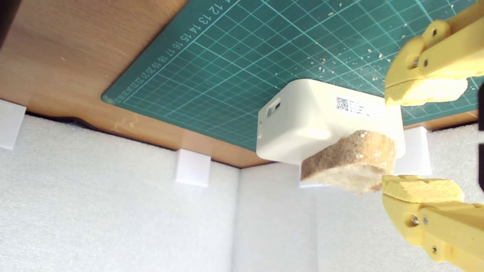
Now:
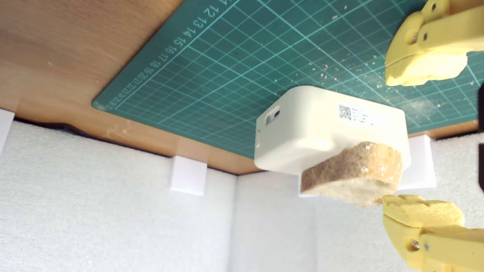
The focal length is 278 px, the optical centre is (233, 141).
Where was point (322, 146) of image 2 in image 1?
[320, 136]
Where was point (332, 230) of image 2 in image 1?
[331, 218]
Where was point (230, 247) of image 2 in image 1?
[234, 237]
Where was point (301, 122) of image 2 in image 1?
[300, 113]
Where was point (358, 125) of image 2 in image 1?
[355, 116]
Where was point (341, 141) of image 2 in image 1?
[338, 131]
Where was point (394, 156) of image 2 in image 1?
[387, 143]
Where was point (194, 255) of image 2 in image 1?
[199, 244]
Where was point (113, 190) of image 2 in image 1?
[121, 181]
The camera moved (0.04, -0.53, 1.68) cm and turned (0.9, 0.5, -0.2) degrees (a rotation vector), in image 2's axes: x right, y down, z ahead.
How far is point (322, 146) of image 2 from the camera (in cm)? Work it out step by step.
Same point in image 1: (320, 136)
Lens distortion: small
With the camera's turn undone = (320, 136) rotated by (-0.9, -0.5, 0.2) degrees = (317, 141)
Parallax in x = 317 - 322 = -5 px, too small to triangulate
Depth ≈ 26.3 cm
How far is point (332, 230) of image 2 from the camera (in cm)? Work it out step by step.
Same point in image 1: (331, 218)
Lens distortion: small
With the camera's turn undone = (331, 218) rotated by (-0.9, -0.5, 0.2) degrees = (328, 223)
Parallax in y = 223 - 230 = -7 px, too small to triangulate
Depth ≈ 44.9 cm
